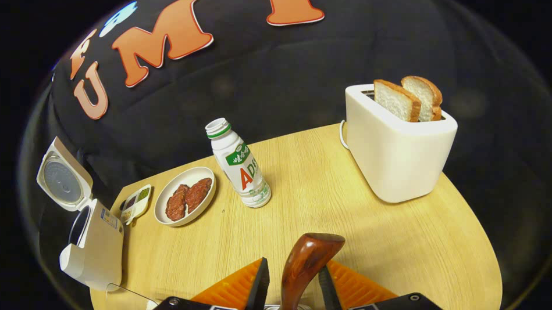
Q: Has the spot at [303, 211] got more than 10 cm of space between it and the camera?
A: Yes.
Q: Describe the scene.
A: A light wooden table holds a white toaster with bread slices in it, a white bottle with a green cap, a dish with two brown patties, and a white appliance with its lid open. A dark cloth with orange letters hangs behind the table. Orange and black gripper fingers reach in from the bottom, near a glossy reddish-brown curved object.
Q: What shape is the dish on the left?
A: The dish is an oval with a shallow rim.
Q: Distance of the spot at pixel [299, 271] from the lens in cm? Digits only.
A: 9.9
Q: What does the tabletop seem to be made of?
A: It seems to be made of light wood or a wood-look laminate.
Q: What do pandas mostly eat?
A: Giant pandas mostly eat bamboo.
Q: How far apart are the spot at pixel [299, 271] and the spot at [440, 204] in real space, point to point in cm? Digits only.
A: 29.0
